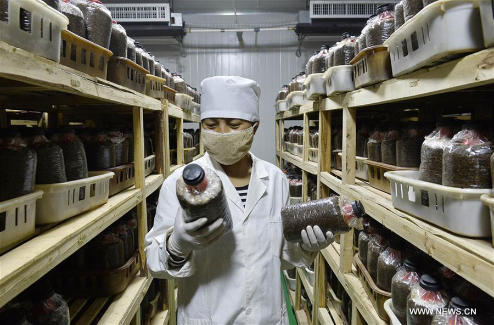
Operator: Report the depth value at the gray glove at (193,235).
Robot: 100.4 cm
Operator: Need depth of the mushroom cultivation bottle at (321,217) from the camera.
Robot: 110.4 cm
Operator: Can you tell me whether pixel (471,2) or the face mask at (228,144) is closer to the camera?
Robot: pixel (471,2)
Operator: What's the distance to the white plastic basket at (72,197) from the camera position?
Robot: 110.0 cm
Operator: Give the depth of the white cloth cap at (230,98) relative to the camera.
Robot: 123.0 cm
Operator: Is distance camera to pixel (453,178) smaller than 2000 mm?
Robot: yep
